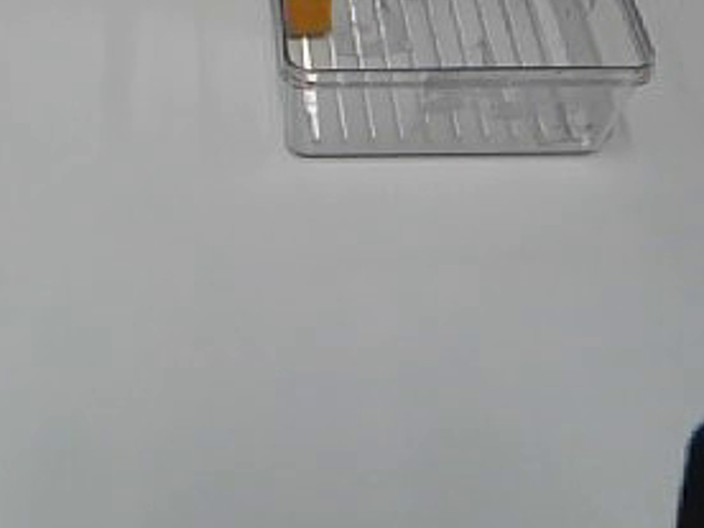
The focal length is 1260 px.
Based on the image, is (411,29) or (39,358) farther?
(411,29)

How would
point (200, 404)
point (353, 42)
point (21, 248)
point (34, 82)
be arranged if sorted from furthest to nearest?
point (353, 42) > point (34, 82) > point (21, 248) > point (200, 404)

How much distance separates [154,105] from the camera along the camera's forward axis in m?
0.486

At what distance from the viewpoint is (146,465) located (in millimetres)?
391

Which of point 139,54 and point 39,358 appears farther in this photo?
point 139,54

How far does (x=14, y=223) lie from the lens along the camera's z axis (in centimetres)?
44.3

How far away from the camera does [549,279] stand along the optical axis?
0.455 metres

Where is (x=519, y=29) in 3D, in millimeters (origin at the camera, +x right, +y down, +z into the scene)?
(69, -98, 536)

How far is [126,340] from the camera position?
0.418m

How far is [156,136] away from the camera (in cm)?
47.7

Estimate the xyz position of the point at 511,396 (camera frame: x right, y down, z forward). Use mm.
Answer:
(51, 43, 423)

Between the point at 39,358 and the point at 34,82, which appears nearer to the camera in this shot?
the point at 39,358

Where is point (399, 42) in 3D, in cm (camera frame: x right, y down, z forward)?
(2.0, -9.2, 52.5)

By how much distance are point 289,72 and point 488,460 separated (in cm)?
15.0

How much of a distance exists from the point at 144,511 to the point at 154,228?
0.111m

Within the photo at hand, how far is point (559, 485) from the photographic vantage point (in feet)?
1.331

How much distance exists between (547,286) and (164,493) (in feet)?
0.507

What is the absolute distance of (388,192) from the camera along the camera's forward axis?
47.2 cm

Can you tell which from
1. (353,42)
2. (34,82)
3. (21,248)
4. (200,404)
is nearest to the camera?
(200,404)

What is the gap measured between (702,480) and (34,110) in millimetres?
397

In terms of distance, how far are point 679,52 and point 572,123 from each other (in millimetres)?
82

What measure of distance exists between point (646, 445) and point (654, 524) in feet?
0.089

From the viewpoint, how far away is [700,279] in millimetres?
463
